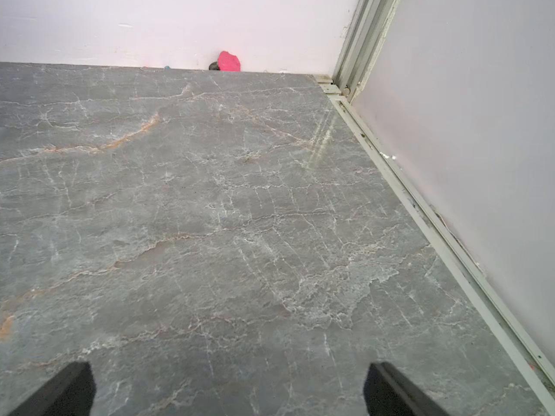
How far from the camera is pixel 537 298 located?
10.11 inches

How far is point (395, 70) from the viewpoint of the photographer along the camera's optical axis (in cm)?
39.5

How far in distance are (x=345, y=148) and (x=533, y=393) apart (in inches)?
8.72

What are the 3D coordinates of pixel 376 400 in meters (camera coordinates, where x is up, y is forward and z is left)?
(-0.054, 0.092, -0.028)

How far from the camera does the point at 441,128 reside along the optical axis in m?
0.342

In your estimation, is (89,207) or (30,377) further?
(89,207)

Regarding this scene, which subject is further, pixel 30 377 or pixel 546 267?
pixel 546 267

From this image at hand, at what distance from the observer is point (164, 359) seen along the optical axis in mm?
151

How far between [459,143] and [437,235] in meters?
0.103

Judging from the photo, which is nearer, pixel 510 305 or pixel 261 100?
pixel 510 305

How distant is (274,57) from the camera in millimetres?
410

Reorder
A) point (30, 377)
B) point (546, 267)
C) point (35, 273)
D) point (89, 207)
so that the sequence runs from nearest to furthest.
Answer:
point (30, 377), point (35, 273), point (89, 207), point (546, 267)

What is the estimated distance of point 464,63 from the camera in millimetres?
323

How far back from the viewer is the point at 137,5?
1.032 ft

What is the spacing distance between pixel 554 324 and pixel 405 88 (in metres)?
0.255

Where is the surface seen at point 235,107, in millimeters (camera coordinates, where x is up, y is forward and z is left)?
(106, 330, 50)

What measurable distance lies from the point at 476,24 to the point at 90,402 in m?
0.406

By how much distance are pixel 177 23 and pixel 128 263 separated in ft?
0.955

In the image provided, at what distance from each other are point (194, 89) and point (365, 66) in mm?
238

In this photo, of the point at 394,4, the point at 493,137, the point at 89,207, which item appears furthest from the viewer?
the point at 394,4

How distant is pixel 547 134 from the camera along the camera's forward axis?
0.266 metres

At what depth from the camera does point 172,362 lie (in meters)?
0.152

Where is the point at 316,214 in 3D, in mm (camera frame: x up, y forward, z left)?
(-6, 254, -30)
